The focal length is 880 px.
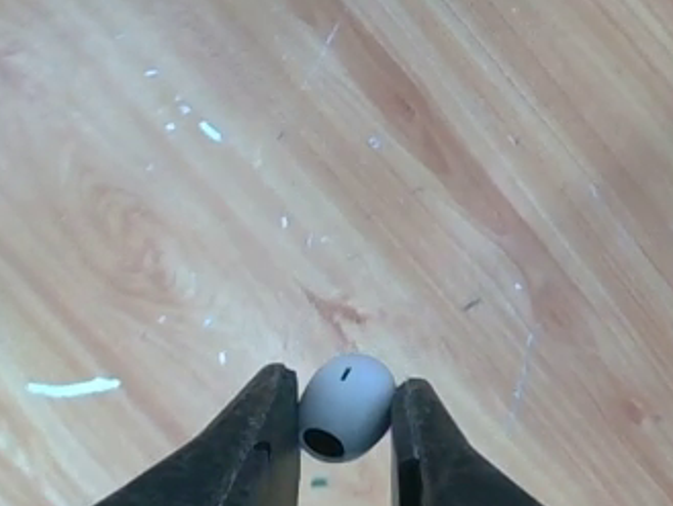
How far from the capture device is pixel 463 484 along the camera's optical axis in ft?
0.296

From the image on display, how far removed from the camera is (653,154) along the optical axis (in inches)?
11.21

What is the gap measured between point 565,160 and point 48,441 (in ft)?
0.695

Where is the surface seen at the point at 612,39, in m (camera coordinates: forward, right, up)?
(0.277, 0.088, 0.068)

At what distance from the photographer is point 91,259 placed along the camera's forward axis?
30.9 centimetres

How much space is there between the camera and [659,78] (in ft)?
0.914

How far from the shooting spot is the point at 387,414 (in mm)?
131

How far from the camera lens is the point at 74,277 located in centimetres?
31.1

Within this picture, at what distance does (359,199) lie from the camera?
29.7 cm

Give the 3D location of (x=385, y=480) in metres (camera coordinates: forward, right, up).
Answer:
(0.095, 0.005, -0.025)

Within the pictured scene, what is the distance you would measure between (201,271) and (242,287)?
0.050 ft

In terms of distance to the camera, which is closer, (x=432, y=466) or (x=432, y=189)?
(x=432, y=466)

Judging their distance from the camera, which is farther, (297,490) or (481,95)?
(481,95)

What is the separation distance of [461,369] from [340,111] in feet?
0.325

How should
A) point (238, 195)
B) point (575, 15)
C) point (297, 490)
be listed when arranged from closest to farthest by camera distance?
point (297, 490) < point (575, 15) < point (238, 195)

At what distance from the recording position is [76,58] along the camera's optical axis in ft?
0.961

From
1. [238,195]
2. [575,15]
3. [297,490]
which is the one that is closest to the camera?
[297,490]

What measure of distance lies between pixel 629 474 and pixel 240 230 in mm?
165

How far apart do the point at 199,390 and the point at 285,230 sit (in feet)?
0.222

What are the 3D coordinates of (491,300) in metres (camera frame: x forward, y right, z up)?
(0.301, 0.054, -0.016)

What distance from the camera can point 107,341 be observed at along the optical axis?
0.316 m

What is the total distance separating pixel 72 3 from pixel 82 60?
1.8cm

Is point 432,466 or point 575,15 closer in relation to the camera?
point 432,466
